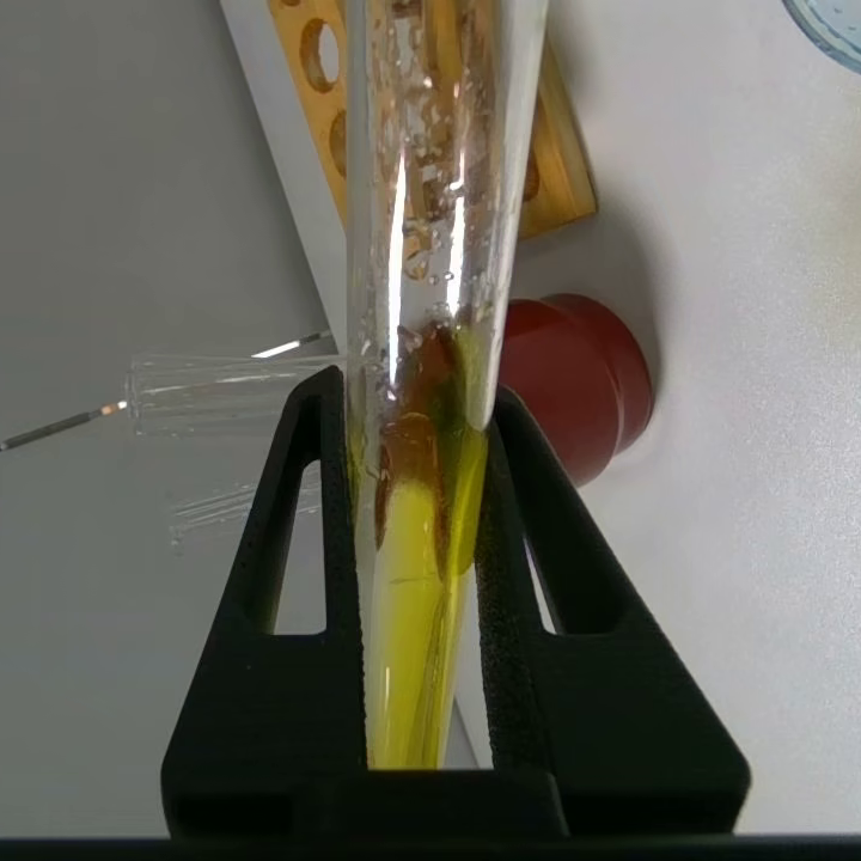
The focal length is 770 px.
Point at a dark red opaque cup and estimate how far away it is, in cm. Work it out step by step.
Position in the image: (572, 356)
Edges: (523, 299), (629, 444)
Apparent size = √((629 − 523)² + (444 − 299)²) = 180 px
Actual size ≈ 6.7 cm
Distance = focal length × actual size ÷ apparent size = 770 × 6.7 ÷ 180 = 28.7 cm
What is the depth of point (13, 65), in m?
0.396
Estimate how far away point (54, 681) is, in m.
0.395
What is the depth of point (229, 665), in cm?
7.9
